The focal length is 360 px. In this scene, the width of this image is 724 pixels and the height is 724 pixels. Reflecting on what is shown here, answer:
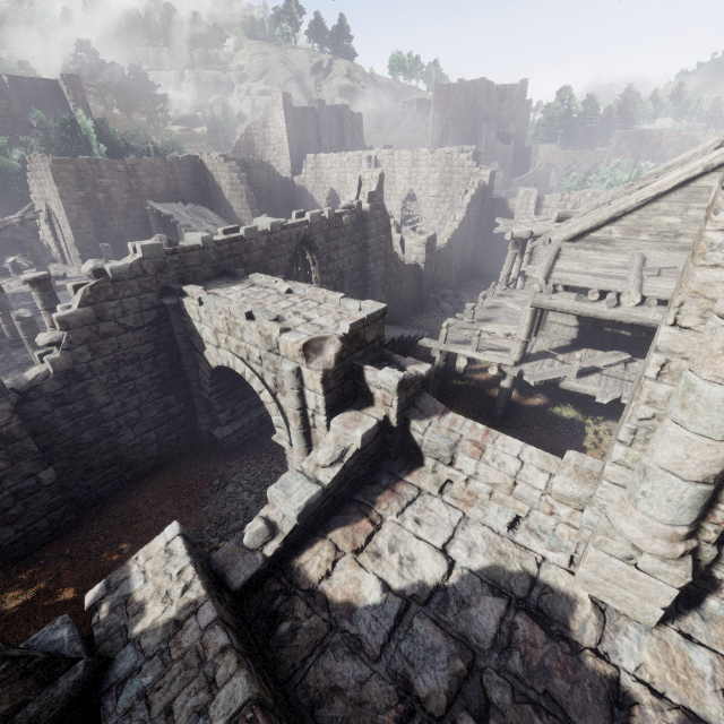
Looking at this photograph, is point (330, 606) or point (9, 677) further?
point (330, 606)

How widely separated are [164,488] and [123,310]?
4879mm

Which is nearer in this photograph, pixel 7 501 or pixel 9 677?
pixel 9 677

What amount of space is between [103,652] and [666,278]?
1328 centimetres

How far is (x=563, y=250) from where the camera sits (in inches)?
445

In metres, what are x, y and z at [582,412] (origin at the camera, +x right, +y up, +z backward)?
(7.33, -1.68, -12.05)

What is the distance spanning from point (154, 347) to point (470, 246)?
23.9 metres

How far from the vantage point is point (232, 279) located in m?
10.3

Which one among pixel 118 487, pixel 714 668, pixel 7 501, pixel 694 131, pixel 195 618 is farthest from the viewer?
pixel 694 131

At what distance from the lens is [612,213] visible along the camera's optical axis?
10.5m

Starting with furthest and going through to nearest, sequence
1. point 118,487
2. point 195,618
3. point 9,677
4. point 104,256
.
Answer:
point 104,256, point 118,487, point 195,618, point 9,677

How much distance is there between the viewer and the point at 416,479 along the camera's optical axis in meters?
7.33

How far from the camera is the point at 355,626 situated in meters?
5.07

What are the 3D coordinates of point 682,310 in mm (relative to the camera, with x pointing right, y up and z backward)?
(3327, 534, -3756)

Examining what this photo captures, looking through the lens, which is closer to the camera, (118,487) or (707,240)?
(707,240)

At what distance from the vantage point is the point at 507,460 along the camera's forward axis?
6500 millimetres

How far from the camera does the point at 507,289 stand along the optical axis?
56.8ft

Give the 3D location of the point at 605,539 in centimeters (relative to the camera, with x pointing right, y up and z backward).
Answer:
(325, -236, -482)

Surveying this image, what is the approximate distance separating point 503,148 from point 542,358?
254 feet

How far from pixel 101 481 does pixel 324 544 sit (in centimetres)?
687

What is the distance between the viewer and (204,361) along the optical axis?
952 centimetres

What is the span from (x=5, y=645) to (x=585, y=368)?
41.7ft

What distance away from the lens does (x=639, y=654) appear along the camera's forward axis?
470 cm
